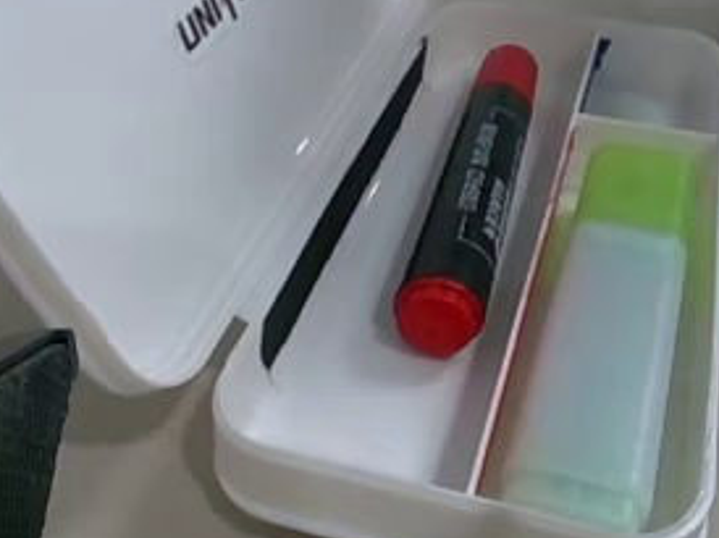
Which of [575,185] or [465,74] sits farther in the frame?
[465,74]

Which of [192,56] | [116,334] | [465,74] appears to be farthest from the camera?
[465,74]

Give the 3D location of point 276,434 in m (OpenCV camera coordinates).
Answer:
(-0.016, 0.032, 0.197)

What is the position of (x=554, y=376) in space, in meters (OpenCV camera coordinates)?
(0.037, 0.020, 0.195)

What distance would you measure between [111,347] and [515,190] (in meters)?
0.130

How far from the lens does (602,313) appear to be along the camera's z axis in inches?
8.21

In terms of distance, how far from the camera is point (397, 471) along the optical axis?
19.2 cm

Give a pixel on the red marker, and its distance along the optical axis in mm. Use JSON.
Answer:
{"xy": [460, 195], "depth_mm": 233}

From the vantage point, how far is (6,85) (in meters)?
0.168

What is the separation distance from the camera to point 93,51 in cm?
19.0

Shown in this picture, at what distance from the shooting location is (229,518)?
0.185 metres

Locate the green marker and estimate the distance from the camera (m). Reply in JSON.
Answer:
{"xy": [612, 303], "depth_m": 0.210}

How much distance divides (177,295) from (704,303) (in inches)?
4.24

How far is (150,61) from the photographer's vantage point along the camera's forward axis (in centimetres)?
20.4

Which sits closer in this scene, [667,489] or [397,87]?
[667,489]

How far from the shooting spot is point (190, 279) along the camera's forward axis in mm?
197

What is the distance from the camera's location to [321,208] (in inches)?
9.13

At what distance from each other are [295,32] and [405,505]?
13.4 centimetres

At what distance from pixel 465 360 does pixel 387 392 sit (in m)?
0.019
